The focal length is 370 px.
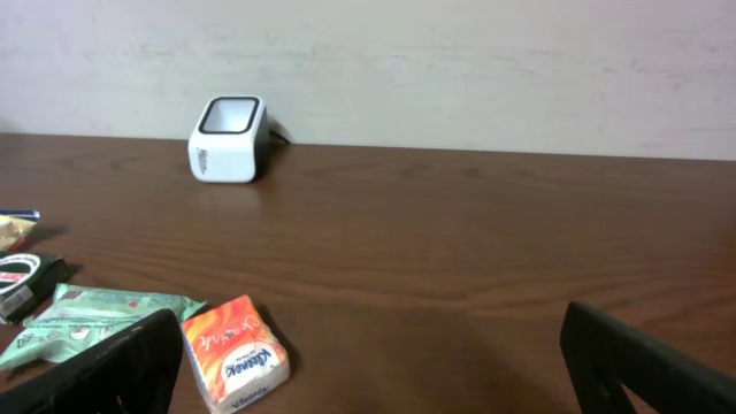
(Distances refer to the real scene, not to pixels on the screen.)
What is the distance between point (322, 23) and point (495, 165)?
1.053ft

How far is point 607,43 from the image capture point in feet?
1.644

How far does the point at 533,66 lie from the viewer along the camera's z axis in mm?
525

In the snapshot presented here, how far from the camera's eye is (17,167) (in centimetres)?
55.4

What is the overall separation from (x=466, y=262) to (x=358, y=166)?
242 millimetres

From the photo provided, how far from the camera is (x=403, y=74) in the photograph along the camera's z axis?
1.806 feet

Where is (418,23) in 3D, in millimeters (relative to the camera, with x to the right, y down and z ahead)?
(74, -252, 514)

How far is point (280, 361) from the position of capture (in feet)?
0.791

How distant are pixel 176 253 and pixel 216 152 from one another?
0.155 metres

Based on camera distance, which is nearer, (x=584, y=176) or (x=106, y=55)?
(x=584, y=176)

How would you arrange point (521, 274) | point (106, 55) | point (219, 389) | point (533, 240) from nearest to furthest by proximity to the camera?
point (219, 389) → point (521, 274) → point (533, 240) → point (106, 55)

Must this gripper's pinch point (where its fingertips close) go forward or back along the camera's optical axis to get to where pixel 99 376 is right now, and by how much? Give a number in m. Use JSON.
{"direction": "back", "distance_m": 0.028}

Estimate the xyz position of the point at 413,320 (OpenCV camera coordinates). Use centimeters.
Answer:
(4.0, 9.3, 30.3)

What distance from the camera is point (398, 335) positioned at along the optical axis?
0.953 feet

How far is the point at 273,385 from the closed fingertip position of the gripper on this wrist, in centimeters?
18.0

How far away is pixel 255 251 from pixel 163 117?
0.391m

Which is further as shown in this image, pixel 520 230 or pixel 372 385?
pixel 520 230

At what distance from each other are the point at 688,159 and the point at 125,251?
0.760 meters

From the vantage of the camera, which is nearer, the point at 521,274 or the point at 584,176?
the point at 521,274

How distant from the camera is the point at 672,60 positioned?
0.503 metres

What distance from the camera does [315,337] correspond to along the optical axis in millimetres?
289

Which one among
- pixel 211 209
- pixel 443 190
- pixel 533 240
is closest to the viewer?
pixel 533 240

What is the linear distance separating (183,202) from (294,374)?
29.3cm

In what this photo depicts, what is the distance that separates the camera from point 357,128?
60.2 centimetres

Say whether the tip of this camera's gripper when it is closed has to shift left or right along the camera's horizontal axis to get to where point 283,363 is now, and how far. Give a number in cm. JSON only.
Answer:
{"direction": "left", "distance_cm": 5.3}

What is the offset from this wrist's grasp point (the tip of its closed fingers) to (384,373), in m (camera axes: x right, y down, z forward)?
(0.014, 0.083, 0.167)

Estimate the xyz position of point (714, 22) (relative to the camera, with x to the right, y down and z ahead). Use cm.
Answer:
(45.1, -23.6, 47.8)
